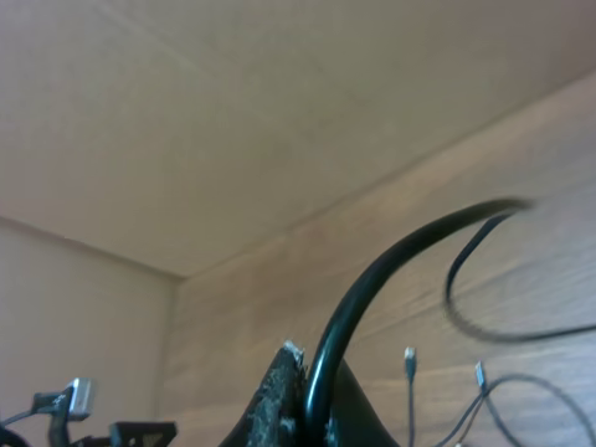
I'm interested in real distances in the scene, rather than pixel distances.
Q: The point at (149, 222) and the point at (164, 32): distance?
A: In the real scene, the point at (149, 222) and the point at (164, 32) are separated by 53.2 cm, point to point.
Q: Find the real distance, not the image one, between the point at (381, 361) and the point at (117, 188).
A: The straight-line distance between the point at (381, 361) and the point at (117, 188) is 62.7 cm.
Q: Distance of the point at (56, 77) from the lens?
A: The camera sees the point at (56, 77) at a depth of 61.4 cm.
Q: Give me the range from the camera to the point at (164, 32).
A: The point at (164, 32) is at a depth of 54.5 cm.
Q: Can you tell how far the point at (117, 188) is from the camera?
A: In this image, the depth of the point at (117, 188) is roughly 85.5 cm.
